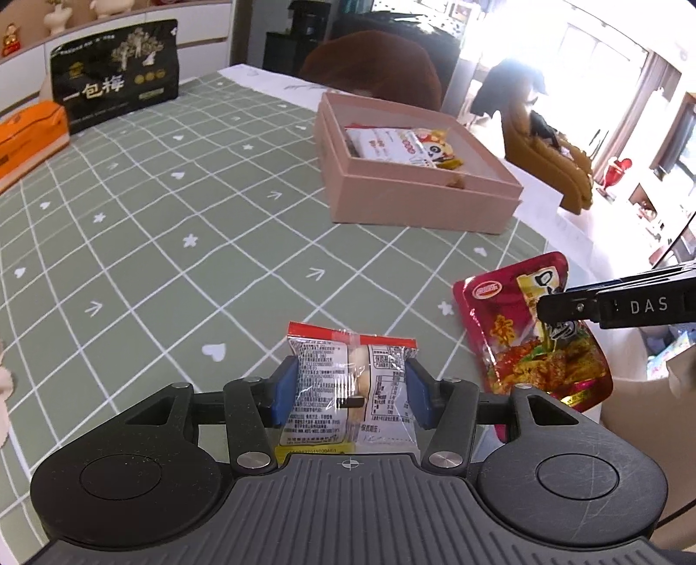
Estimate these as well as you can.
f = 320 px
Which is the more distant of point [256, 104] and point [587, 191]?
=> point [587, 191]
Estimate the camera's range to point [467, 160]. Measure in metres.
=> 0.388
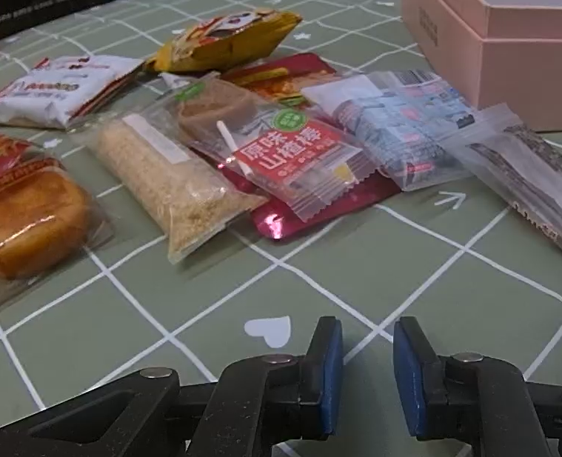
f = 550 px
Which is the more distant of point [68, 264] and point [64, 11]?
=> point [64, 11]
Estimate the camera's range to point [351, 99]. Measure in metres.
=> 0.241
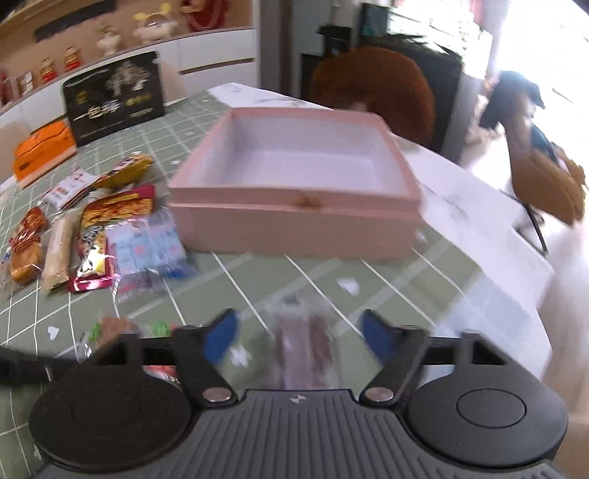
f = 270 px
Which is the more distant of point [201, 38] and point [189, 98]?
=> point [201, 38]
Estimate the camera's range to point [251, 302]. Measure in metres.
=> 0.199
